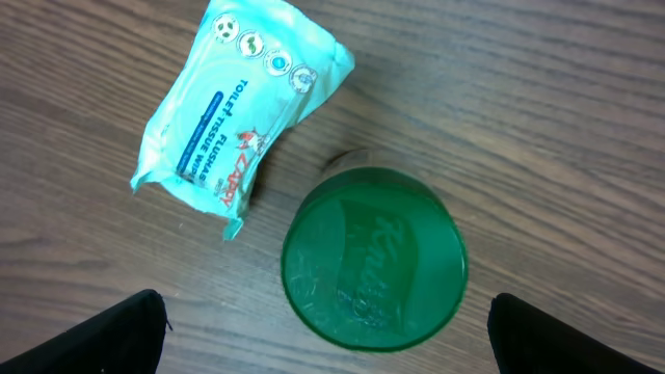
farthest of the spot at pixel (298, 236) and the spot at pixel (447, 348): the spot at pixel (447, 348)
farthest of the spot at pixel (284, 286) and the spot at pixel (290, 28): the spot at pixel (290, 28)
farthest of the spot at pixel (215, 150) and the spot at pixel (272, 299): the spot at pixel (272, 299)
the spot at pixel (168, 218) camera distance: 0.213 metres
